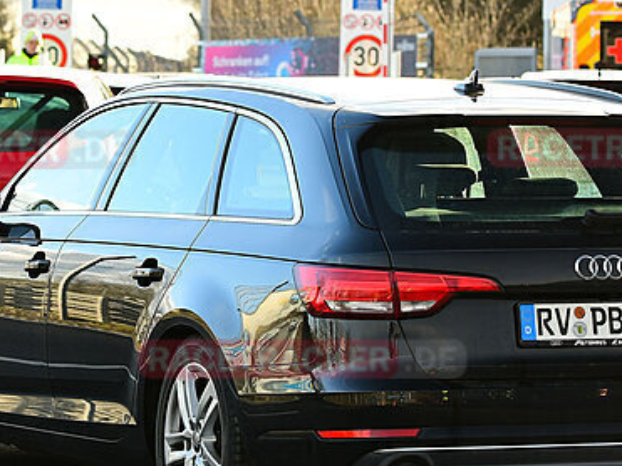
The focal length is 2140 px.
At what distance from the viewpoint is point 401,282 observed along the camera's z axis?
19.3ft

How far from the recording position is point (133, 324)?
6.78 m

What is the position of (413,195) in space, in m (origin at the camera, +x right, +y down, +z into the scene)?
(0.29, -0.11, 6.14)

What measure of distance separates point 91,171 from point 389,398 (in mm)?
2034

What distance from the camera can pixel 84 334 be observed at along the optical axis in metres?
7.10

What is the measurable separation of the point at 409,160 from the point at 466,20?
58.3 m

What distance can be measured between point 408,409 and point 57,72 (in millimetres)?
6291

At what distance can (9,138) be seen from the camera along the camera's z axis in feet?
38.3

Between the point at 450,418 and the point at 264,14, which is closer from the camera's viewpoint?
the point at 450,418

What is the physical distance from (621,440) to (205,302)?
4.19 feet

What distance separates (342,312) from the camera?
5.89 metres

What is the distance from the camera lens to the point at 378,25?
32228mm

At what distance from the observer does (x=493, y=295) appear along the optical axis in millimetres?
5951

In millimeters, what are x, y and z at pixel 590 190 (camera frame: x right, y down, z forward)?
(833, -127, 6384)

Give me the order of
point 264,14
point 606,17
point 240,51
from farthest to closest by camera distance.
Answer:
1. point 264,14
2. point 240,51
3. point 606,17

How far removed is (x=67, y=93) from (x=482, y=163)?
5709 mm

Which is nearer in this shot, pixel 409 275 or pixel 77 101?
pixel 409 275

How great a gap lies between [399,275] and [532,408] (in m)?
0.53

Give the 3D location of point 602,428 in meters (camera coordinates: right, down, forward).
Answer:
(0.82, 0.55, 6.03)

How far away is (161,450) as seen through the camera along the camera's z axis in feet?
21.9

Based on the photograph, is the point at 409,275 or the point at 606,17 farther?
the point at 606,17

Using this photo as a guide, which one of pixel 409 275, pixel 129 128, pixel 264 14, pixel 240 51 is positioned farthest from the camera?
pixel 264 14

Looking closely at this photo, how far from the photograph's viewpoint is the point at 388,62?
104 feet
